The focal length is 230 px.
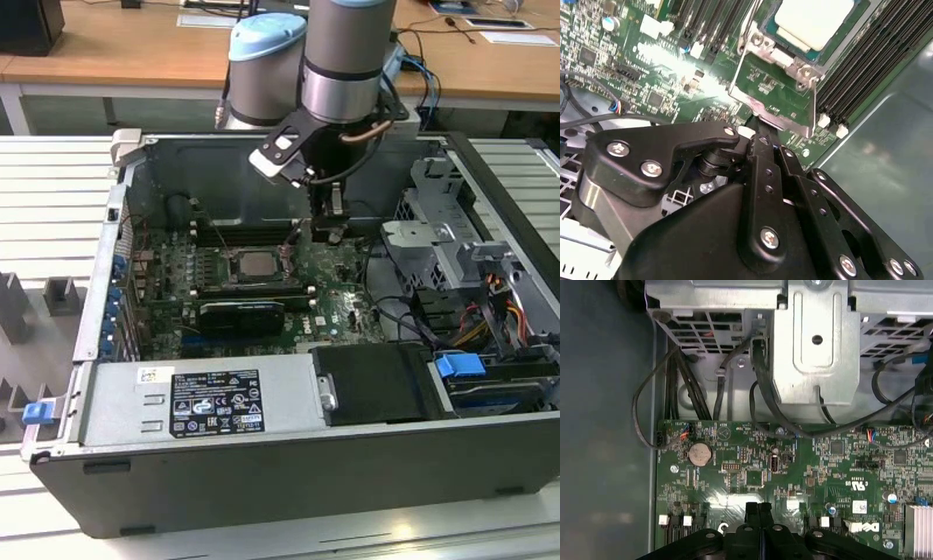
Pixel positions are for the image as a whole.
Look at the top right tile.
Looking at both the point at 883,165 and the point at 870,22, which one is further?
the point at 883,165

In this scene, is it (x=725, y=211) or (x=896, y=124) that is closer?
(x=725, y=211)

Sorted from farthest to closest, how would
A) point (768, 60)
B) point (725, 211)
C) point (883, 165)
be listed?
1. point (883, 165)
2. point (768, 60)
3. point (725, 211)

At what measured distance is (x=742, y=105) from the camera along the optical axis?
20.2 centimetres

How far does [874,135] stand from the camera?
0.611 ft

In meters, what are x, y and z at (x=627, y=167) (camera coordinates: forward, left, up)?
(0.065, 0.034, -0.008)

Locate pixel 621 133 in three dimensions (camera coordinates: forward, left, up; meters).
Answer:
(0.076, 0.041, 0.002)

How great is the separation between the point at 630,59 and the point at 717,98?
7.4 centimetres

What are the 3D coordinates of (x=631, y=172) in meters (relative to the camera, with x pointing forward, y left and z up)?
(0.065, 0.032, -0.009)

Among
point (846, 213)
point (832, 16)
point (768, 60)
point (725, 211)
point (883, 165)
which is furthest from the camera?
point (883, 165)

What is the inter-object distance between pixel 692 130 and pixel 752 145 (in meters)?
0.03

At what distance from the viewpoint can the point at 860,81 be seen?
18.9 cm

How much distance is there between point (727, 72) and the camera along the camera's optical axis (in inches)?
7.35

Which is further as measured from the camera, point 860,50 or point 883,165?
point 883,165

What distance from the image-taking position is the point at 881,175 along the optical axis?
0.23m

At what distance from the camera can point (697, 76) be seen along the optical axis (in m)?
0.19

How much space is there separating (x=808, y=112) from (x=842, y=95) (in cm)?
3.0

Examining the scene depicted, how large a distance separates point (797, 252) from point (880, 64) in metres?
0.17

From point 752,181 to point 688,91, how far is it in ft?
0.44

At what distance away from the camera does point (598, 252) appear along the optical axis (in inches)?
7.06

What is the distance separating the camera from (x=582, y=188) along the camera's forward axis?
0.235 feet

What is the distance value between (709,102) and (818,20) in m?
0.10

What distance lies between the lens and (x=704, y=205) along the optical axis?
0.07m
